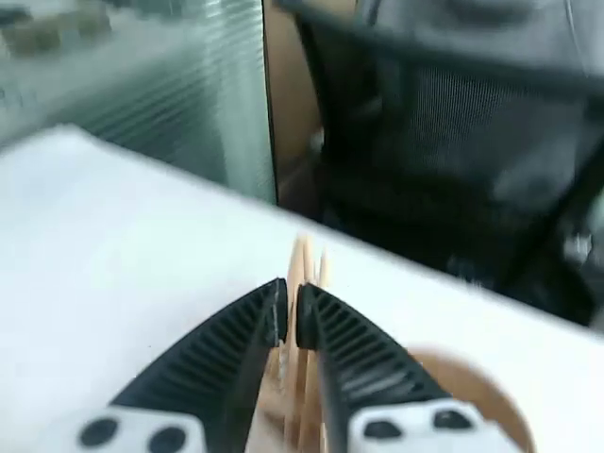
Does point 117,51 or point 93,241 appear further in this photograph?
point 117,51

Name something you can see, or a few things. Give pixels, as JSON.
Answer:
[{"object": "black mesh-backed office chair", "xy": [452, 124]}]

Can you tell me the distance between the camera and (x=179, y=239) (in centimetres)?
48.9

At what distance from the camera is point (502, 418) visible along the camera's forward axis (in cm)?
19.3

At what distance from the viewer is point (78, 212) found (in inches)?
20.25

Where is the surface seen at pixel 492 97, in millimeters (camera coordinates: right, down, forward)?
(244, -176, 581)

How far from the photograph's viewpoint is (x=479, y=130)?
2.066 feet

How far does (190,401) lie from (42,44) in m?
0.86

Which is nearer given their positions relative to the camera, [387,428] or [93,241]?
[387,428]

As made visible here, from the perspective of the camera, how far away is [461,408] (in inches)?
3.08

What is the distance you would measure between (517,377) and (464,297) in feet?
0.29

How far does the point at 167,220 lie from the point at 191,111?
1.625 ft

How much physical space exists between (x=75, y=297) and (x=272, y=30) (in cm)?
82.5

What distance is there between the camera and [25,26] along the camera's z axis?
715 millimetres

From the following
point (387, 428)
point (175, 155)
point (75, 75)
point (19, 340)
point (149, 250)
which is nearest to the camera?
point (387, 428)

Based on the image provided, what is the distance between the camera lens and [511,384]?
1.200 feet

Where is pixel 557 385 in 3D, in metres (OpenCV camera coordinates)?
(0.209, 0.136, 0.364)

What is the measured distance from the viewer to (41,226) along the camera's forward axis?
496 mm
